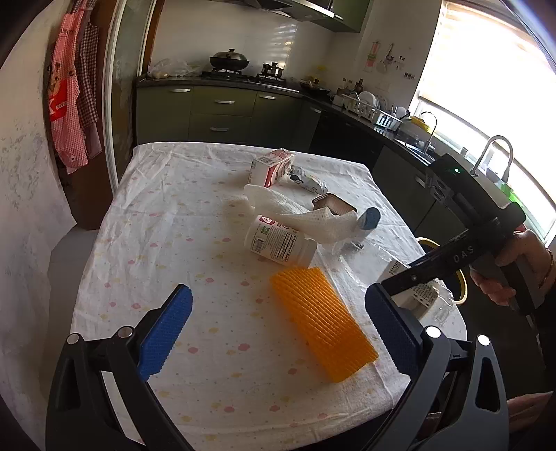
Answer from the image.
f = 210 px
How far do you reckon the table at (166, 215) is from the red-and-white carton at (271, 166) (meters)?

0.190 meters.

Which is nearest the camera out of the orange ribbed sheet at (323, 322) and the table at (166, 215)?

The orange ribbed sheet.

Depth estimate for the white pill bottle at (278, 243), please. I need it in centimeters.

24.9 centimeters.

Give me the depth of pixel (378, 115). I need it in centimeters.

116.2 centimeters.

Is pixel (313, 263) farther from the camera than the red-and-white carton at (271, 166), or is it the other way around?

The red-and-white carton at (271, 166).

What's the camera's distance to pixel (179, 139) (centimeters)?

133.9 centimeters.

